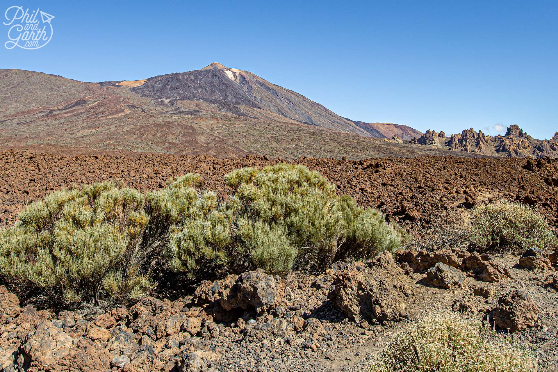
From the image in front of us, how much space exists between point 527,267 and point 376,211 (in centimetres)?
248

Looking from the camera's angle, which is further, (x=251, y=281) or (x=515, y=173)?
(x=515, y=173)

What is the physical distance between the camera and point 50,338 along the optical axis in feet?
9.07

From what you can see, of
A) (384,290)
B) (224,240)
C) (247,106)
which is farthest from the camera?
(247,106)

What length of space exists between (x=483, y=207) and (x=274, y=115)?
7016 centimetres

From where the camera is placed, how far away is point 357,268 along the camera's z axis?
13.9ft

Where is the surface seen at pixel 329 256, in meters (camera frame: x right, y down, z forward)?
(0.70, 1.00, 4.78)

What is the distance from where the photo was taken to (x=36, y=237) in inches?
162

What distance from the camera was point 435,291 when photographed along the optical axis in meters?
3.41

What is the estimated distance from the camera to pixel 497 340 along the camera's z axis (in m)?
2.42

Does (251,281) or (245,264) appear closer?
(251,281)

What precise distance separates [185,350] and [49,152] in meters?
16.9

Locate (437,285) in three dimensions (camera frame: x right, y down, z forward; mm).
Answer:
(1638, 1023, 3494)

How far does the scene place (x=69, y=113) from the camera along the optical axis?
4647 centimetres

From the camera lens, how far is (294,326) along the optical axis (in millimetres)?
3072

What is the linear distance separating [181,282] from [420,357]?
3.20m

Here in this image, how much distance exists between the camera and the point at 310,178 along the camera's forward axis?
6.78 meters

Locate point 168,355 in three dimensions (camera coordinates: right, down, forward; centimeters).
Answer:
(-97, 148, 298)

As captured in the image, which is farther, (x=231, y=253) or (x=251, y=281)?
(x=231, y=253)

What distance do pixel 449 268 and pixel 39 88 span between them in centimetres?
7949

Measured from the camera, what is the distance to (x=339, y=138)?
3673 cm

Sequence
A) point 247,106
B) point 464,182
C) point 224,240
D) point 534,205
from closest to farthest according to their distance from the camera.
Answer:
point 224,240 < point 534,205 < point 464,182 < point 247,106

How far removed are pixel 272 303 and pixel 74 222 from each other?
9.25 feet
